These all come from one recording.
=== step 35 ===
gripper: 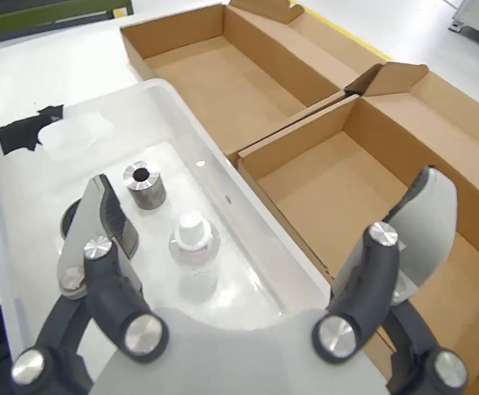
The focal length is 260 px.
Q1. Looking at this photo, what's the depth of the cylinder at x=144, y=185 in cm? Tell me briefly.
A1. 28.3 cm, roughly.

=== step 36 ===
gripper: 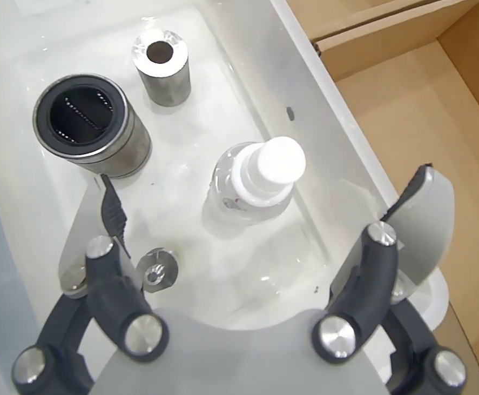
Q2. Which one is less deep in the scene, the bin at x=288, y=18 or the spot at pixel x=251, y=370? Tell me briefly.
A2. That's the spot at pixel x=251, y=370.

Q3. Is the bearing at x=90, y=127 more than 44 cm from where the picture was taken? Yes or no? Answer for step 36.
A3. No.

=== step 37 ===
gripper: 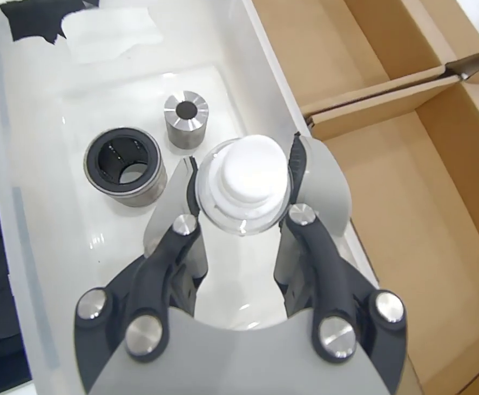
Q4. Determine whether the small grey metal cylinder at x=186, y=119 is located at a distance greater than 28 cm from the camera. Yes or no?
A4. No.

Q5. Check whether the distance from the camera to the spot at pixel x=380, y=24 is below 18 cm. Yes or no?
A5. No.

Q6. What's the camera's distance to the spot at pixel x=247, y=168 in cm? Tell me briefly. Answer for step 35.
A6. It's roughly 30.8 cm from the lens.

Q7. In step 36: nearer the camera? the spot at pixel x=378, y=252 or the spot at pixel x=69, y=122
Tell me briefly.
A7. the spot at pixel x=378, y=252

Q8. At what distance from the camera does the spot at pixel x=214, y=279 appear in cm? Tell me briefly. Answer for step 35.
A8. 29.2 cm.

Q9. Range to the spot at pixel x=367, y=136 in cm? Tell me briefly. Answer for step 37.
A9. Its depth is about 29.9 cm.

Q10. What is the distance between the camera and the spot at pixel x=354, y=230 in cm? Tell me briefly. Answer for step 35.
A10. Looks like 31.8 cm.

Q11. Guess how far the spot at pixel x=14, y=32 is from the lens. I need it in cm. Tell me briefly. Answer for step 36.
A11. It's about 18.4 cm away.

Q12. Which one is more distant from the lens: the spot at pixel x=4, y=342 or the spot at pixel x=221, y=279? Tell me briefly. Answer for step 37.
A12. The spot at pixel x=4, y=342.

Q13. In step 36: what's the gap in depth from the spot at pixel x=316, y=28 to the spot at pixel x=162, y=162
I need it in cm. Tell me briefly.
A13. I'd say 4.6 cm.

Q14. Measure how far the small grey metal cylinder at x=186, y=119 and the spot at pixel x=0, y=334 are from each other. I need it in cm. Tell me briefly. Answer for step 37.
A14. About 55.6 cm.

